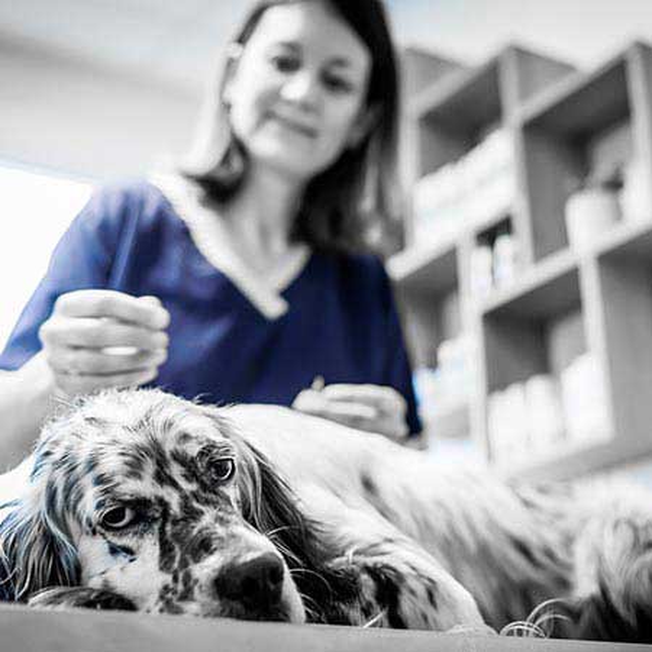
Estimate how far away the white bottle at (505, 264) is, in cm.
216.4
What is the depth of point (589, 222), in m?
1.989
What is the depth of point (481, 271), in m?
2.197
